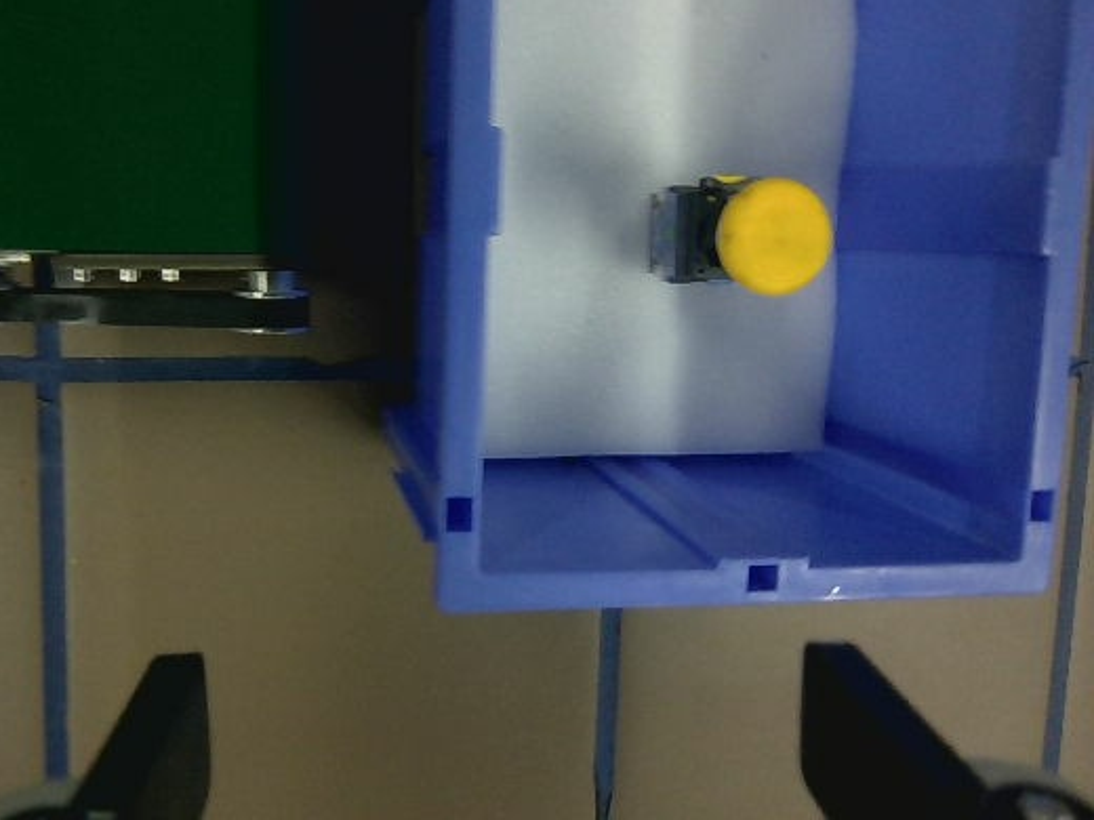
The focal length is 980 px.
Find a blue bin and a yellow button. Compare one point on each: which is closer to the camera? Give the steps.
Blue bin: pixel (928, 493), depth ≈ 35.2 cm
Yellow button: pixel (773, 236), depth ≈ 31.6 cm
Depths: 31.6 < 35.2
Closer: yellow button
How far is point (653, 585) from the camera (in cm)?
28.9
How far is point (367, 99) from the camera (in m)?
0.399
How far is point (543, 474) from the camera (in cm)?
38.6
